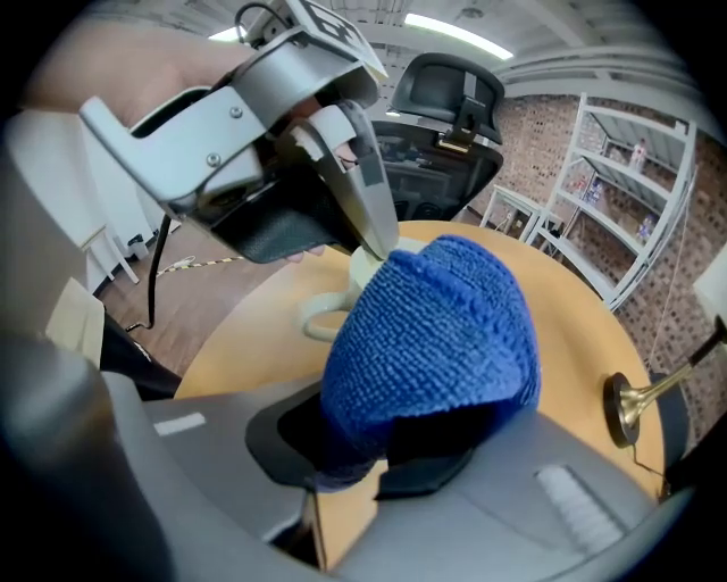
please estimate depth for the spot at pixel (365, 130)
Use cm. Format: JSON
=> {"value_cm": 7.4}
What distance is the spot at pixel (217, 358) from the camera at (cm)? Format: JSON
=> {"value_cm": 13.3}
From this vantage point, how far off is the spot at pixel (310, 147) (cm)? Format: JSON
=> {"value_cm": 6.7}
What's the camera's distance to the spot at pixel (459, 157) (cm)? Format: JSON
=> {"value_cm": 39.1}
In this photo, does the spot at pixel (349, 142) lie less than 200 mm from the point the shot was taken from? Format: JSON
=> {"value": true}
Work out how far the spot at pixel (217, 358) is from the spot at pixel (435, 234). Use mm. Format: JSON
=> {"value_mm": 423}
